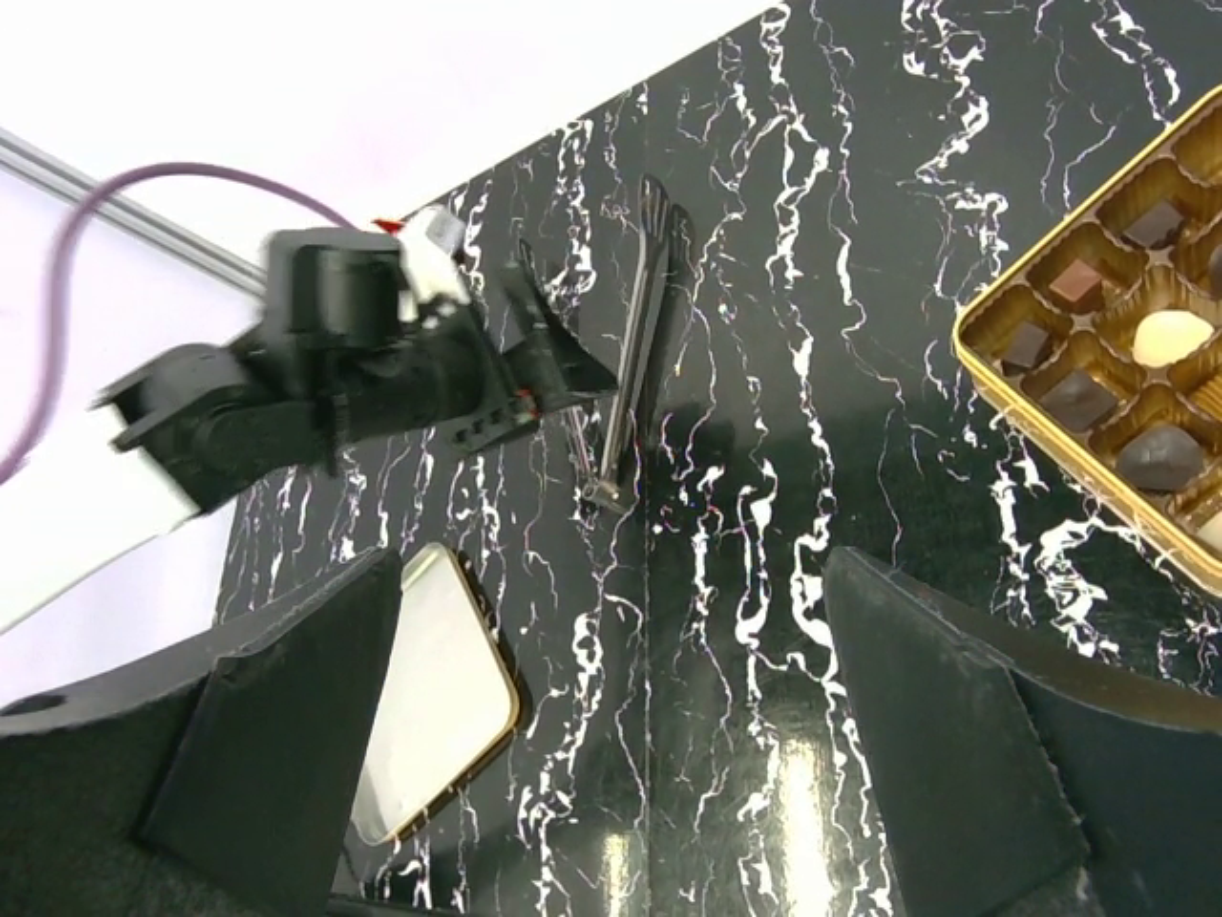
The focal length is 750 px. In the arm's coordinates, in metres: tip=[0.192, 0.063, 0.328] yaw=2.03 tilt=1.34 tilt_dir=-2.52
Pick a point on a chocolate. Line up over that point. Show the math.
Chocolate: at (1165, 457)
Where the gripper would land: (968, 706)
Error right in the picture: about 0.113 m
Error up in the picture: about 0.099 m
Picture right, in the arm's axes = (cos(yaw), sin(yaw)) = (cos(2.03), sin(2.03)) = (-0.443, 0.896)
Picture up, in the arm's axes = (-sin(yaw), cos(yaw)) = (-0.896, -0.443)
Move = error right * picture right + error up * picture up = 0.113 * (-0.443, 0.896) + 0.099 * (-0.896, -0.443) = (-0.139, 0.057) m
Target = tip + move = (0.192, 0.063) + (-0.139, 0.057) = (0.053, 0.120) m
Length of the move = sqrt((-0.139)^2 + 0.057^2) = 0.150 m
Lined up to begin with (within 0.02 m)? 0.150 >= 0.02, so no
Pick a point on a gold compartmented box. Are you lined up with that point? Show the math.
Gold compartmented box: at (1093, 342)
Where the gripper would land: (968, 706)
Error right in the picture: about 0.098 m
Error up in the picture: about 0.162 m
Picture right, in the arm's axes = (cos(yaw), sin(yaw)) = (cos(2.03), sin(2.03)) = (-0.443, 0.896)
Picture up, in the arm's axes = (-sin(yaw), cos(yaw)) = (-0.896, -0.443)
Move = error right * picture right + error up * picture up = 0.098 * (-0.443, 0.896) + 0.162 * (-0.896, -0.443) = (-0.189, 0.016) m
Target = tip + move = (0.192, 0.063) + (-0.189, 0.016) = (0.003, 0.079) m
Length of the move = sqrt((-0.189)^2 + 0.016^2) = 0.190 m
Lined up (within 0.02 m)? 0.190 >= 0.02, so no
